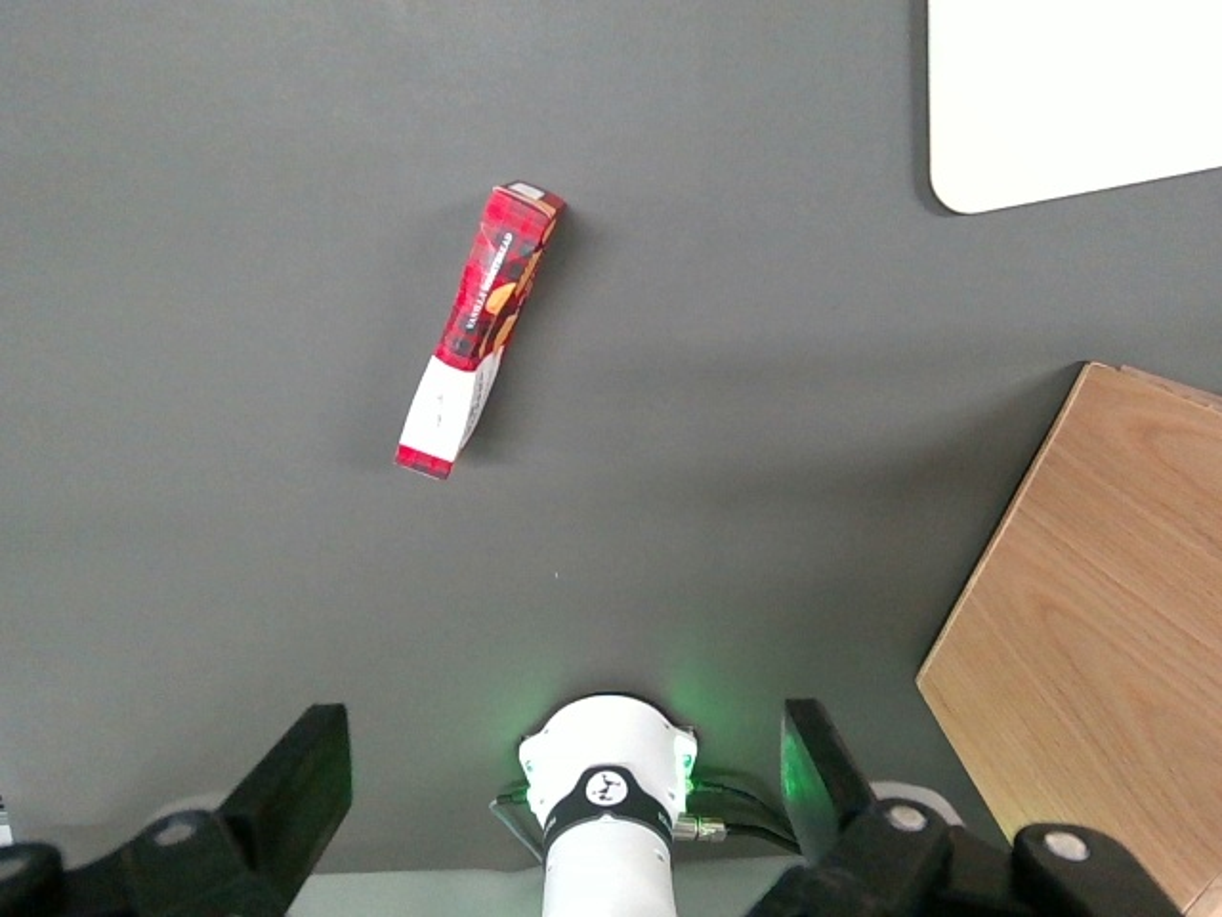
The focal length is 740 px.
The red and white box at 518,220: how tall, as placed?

9.0 cm

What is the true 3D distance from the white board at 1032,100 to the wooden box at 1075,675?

42.2 cm

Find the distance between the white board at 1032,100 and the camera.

53.4 cm

